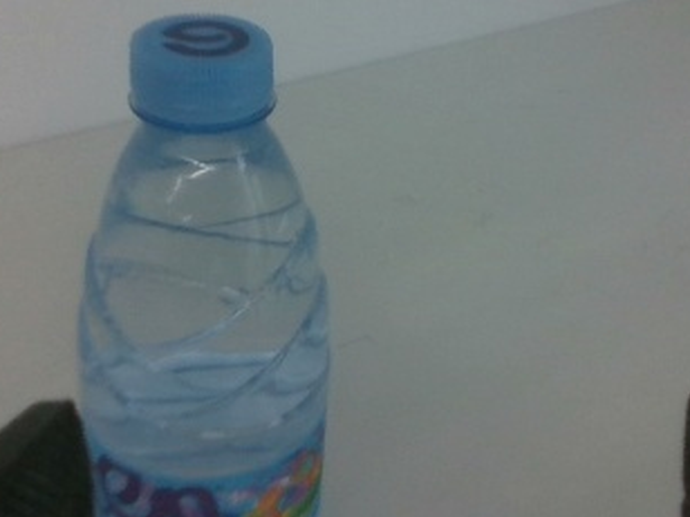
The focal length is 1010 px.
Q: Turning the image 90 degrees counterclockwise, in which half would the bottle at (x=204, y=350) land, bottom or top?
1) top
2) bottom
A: 2
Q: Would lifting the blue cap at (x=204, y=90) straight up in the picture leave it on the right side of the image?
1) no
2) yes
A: 1
